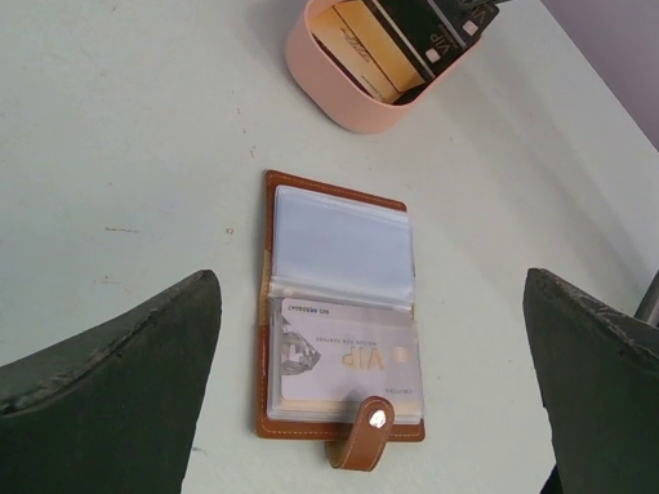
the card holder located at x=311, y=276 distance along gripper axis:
95 mm
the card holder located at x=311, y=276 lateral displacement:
36 mm left
